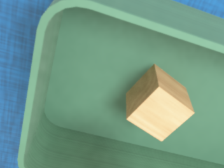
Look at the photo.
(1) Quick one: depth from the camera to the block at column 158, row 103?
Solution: 0.162 metres.
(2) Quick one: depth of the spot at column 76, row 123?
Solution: 0.208 metres.
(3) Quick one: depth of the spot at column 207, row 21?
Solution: 0.147 metres.
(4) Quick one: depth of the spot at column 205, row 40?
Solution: 0.118 metres.
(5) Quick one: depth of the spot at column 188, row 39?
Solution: 0.118 metres.
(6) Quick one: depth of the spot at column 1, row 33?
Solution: 0.178 metres.
